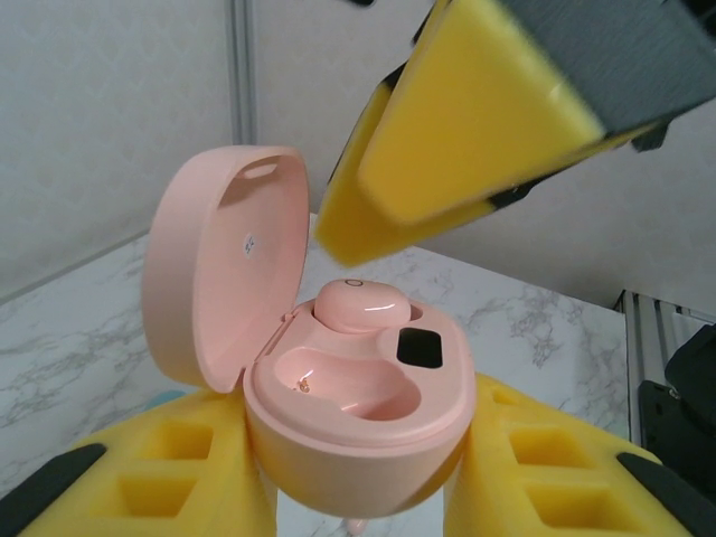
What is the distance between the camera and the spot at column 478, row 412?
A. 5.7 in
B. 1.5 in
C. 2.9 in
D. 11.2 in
C. 2.9 in

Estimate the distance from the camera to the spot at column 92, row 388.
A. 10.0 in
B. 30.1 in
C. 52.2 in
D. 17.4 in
D. 17.4 in

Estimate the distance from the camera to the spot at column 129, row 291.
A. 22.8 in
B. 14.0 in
A. 22.8 in

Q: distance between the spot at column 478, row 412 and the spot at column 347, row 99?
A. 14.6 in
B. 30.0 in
B. 30.0 in

